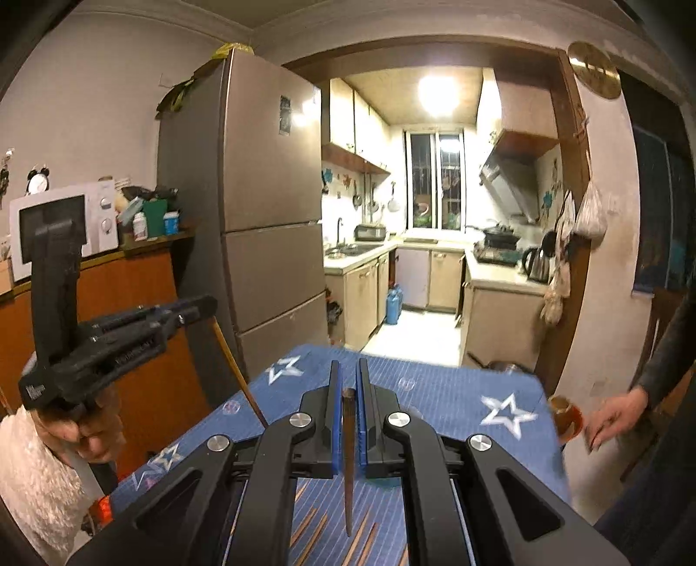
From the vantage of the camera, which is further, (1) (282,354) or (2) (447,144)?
(2) (447,144)

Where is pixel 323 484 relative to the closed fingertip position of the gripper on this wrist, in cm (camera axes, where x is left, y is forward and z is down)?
(4.0, 24.6, 28.5)

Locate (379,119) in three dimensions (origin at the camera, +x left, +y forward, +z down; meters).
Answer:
(-0.370, 2.543, -2.018)

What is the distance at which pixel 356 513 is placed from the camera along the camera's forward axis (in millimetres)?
318

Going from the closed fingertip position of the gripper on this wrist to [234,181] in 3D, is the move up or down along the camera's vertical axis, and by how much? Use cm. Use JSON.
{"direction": "up", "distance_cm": 41.0}

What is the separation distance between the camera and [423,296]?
3034 mm

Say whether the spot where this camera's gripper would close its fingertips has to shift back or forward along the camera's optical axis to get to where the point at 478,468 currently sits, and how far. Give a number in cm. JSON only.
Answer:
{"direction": "back", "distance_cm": 7.4}

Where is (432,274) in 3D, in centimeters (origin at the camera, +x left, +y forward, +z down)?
(-95.9, 289.2, -24.6)

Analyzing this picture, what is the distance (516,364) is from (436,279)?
159.5 cm

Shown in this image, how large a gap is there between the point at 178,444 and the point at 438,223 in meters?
3.493

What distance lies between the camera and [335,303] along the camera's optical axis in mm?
1804

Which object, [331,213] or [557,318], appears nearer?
[557,318]

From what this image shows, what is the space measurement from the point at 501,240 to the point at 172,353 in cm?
219.2

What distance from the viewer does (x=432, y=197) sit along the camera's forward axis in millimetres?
3199

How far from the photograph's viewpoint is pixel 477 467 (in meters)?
0.056

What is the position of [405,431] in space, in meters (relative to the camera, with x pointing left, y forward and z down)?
(-0.018, 0.072, 0.041)

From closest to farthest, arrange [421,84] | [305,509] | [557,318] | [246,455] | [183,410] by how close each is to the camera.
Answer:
[246,455] < [305,509] < [183,410] < [557,318] < [421,84]

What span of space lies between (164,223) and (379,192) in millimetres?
2955

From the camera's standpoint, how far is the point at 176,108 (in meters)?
0.769

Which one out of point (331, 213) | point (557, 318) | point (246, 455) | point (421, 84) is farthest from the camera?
point (331, 213)

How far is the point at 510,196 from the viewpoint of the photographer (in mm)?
1879

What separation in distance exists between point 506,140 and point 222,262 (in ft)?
5.603

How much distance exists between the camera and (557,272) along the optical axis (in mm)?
1043

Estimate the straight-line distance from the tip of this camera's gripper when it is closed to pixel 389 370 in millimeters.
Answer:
629

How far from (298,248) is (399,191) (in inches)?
101.45

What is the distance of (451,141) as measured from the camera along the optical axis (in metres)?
2.838

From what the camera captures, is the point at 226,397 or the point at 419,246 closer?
the point at 226,397
